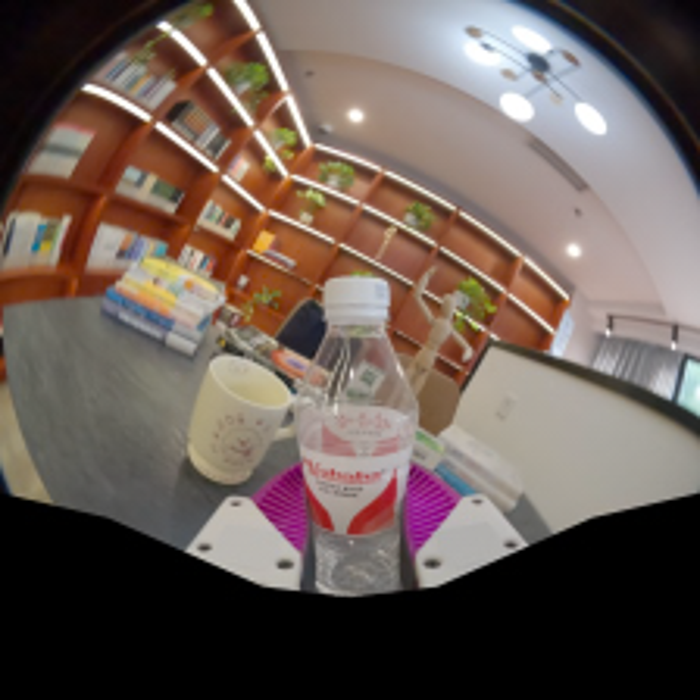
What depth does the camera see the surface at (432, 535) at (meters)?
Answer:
0.074
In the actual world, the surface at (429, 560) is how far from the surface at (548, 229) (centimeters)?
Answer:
262.9
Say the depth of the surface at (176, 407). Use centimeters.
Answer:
29.2
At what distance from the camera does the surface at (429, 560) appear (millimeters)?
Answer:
61
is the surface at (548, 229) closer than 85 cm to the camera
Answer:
no
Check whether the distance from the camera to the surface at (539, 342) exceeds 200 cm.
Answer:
yes
